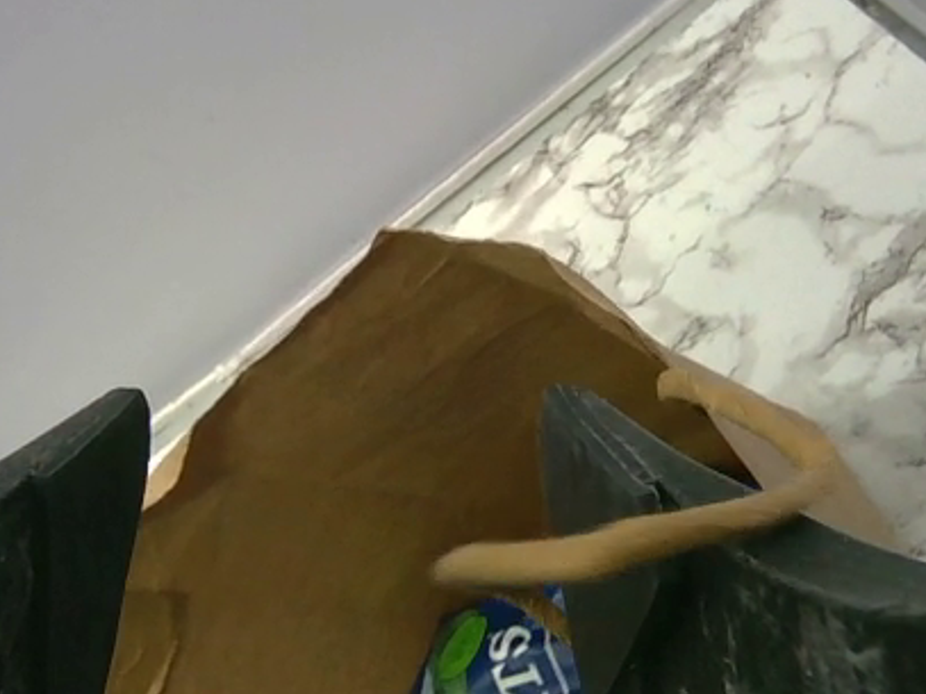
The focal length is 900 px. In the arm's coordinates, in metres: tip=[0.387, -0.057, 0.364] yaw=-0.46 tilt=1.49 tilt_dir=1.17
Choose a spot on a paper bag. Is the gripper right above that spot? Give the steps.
Paper bag: at (371, 447)
Spot straight below the gripper: (866, 682)
Offset right in the image ≈ -0.091 m
Offset up in the image ≈ 0.060 m
Image right, in the arm's axes = (cos(yaw), sin(yaw)) = (cos(-0.46), sin(-0.46)) = (0.896, -0.444)
Image up, in the arm's axes = (-sin(yaw), cos(yaw)) = (0.444, 0.896)
Move = offset right * image right + offset up * image up = -0.091 * (0.896, -0.444) + 0.060 * (0.444, 0.896) = (-0.055, 0.094) m
Target = tip + move = (0.387, -0.057) + (-0.055, 0.094) = (0.332, 0.037) m
Length of the move = sqrt((-0.055)^2 + 0.094^2) = 0.109 m
Lined up (within 0.02 m)? 0.109 >= 0.02, so no
